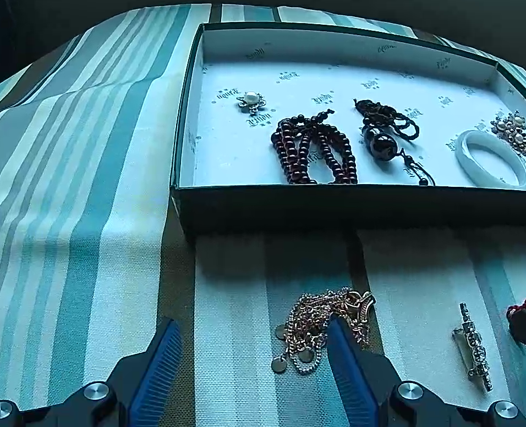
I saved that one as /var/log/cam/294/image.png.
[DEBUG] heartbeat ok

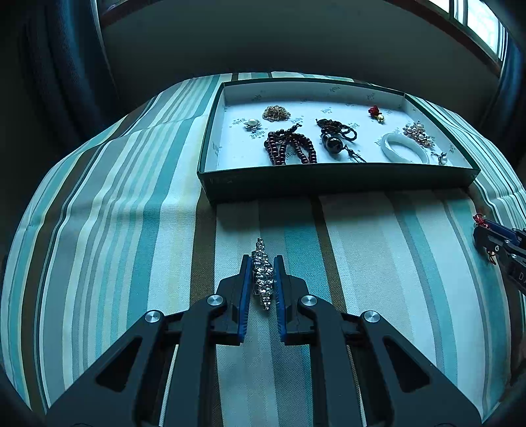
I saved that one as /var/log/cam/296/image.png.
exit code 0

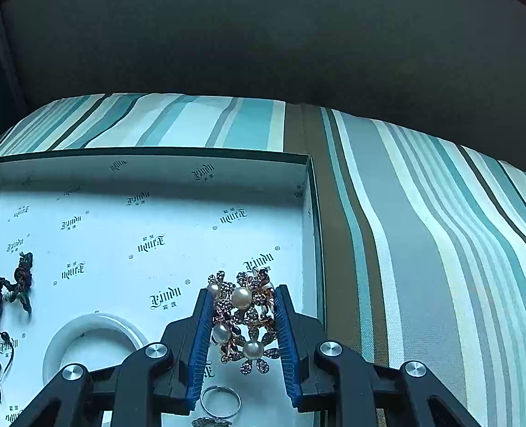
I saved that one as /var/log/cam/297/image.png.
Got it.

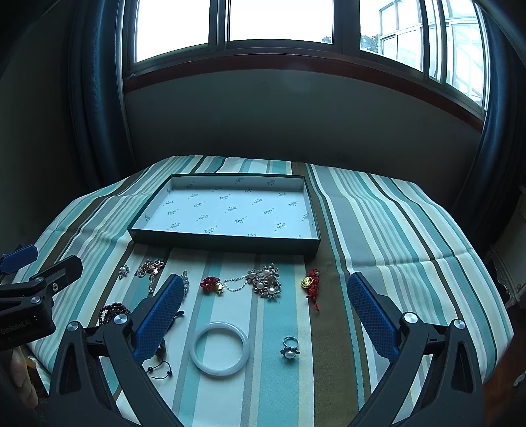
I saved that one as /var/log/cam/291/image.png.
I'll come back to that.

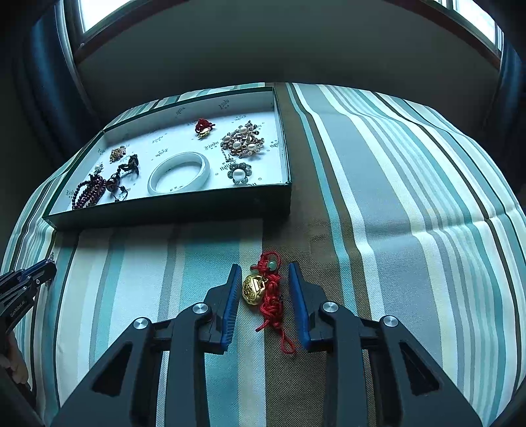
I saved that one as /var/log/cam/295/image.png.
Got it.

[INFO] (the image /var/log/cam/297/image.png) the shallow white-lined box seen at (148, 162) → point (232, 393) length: 17.2 centimetres
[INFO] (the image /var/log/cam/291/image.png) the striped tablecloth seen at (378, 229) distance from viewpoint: 36.2 centimetres
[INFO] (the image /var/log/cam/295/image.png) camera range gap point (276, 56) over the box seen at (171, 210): 31.0 centimetres
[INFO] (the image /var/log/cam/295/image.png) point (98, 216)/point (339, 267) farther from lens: point (98, 216)
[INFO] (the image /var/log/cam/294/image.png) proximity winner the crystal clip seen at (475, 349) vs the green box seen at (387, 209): the crystal clip
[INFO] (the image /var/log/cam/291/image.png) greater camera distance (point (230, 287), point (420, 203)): point (420, 203)
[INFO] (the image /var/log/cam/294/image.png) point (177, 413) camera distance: 11.5 centimetres
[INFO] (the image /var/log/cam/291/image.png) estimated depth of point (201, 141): 86.8 centimetres
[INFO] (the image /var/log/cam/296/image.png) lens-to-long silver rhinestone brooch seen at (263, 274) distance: 11.9 centimetres
